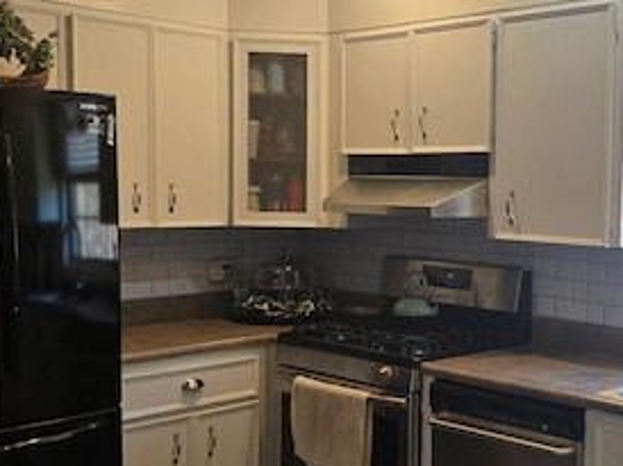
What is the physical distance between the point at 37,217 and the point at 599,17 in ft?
6.00

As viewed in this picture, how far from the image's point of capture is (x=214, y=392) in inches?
146

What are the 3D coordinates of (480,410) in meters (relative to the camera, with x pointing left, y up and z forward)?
(-0.53, -0.56, 3.01)

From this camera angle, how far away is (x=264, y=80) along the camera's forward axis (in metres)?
4.07

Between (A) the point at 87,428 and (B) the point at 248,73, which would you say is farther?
(B) the point at 248,73

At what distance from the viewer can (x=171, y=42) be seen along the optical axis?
12.6 ft

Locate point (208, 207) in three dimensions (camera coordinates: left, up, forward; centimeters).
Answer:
(40, 10, 397)

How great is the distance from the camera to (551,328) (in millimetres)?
3527

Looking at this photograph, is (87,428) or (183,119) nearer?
(87,428)

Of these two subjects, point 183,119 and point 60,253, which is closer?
point 60,253

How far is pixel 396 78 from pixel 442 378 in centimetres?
123

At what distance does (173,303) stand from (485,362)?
4.98 ft

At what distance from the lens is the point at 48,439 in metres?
3.15

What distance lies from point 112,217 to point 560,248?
5.10 feet

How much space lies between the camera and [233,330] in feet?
12.8

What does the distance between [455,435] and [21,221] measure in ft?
4.79

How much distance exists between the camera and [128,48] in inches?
147

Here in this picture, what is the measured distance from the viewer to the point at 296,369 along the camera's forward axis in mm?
3691

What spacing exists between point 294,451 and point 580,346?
1.14m

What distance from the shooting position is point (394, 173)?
3.82 meters

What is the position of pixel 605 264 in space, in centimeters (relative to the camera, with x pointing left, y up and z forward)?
(-104, -11, 335)
